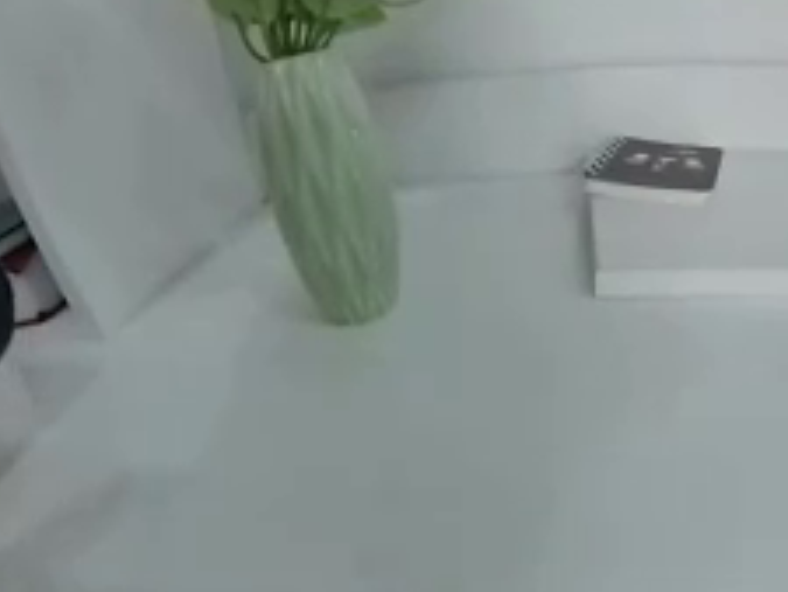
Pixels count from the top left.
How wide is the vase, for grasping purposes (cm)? Approx. 5.3 cm.
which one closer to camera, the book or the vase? The vase.
